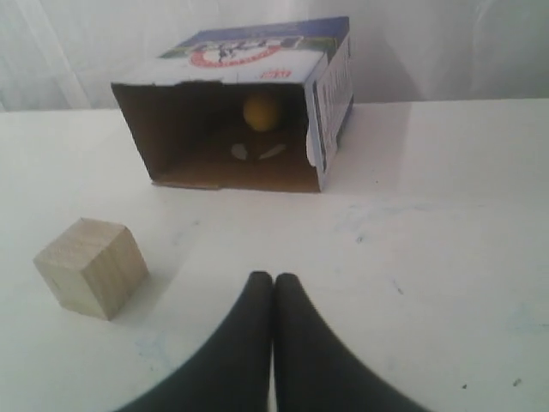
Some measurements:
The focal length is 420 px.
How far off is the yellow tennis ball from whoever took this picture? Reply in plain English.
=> From the lens, the yellow tennis ball is about 62.3 centimeters away.
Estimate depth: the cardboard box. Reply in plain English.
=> From the viewpoint of this photo, the cardboard box is 61.9 centimeters away.
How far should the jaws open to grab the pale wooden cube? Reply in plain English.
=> The pale wooden cube has a width of 9.1 centimeters.
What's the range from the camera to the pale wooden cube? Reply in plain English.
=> The pale wooden cube lies at roughly 36.7 centimeters from the camera.
